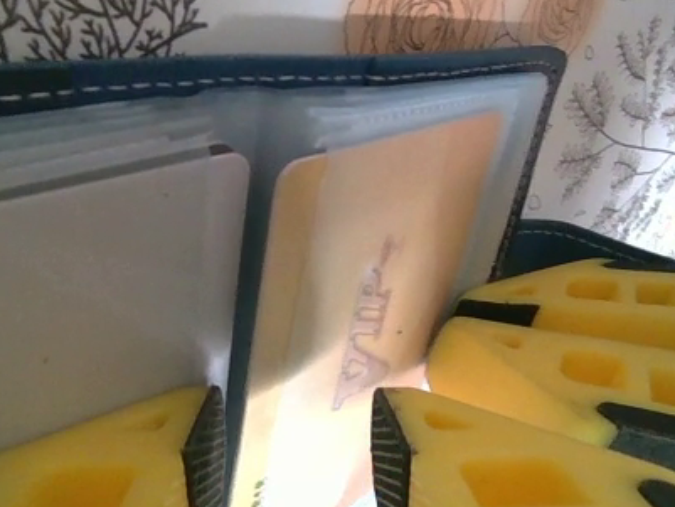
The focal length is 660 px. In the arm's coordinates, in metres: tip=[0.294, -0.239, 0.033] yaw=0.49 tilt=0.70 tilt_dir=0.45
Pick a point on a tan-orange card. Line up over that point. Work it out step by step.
Tan-orange card: pixel (372, 221)
Spot straight below the gripper: (276, 395)
Offset right in the picture ≈ 0.020 m
Offset up in the picture ≈ 0.022 m
Picture right, in the arm's axes = (cos(yaw), sin(yaw)) = (cos(0.49), sin(0.49)) = (0.882, 0.471)
Picture up, in the arm's axes = (-sin(yaw), cos(yaw)) = (-0.471, 0.882)
Move = offset right × picture right + offset up × picture up = 0.020 × (0.882, 0.471) + 0.022 × (-0.471, 0.882) = (0.007, 0.029) m
New position = tip + move = (0.294, -0.239) + (0.007, 0.029) = (0.301, -0.210) m
Length of the move = √(0.007² + 0.029²) = 0.030 m
Lined up before moving (within 0.02 m)? 0.030 ≥ 0.02, so no
